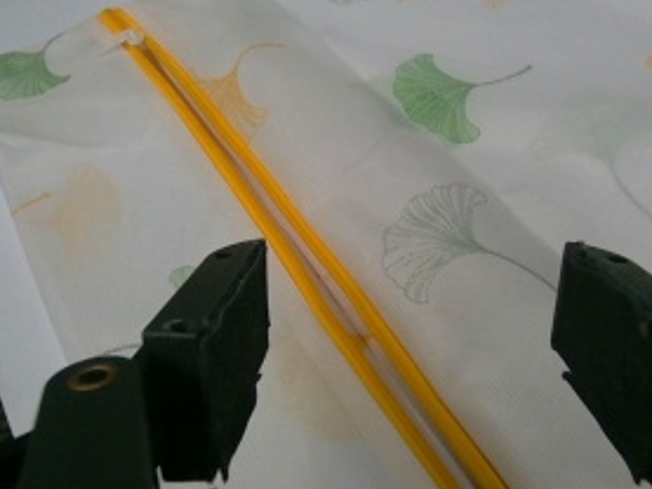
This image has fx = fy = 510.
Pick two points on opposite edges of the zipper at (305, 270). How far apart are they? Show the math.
True size: about 1.8 cm
Opposite edges: (291, 281), (331, 252)
Apparent size = sqrt((331 - 291)^2 + (281 - 252)^2) = 49 px
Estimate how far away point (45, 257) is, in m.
0.199
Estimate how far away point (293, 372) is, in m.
0.167
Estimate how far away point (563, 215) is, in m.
0.189
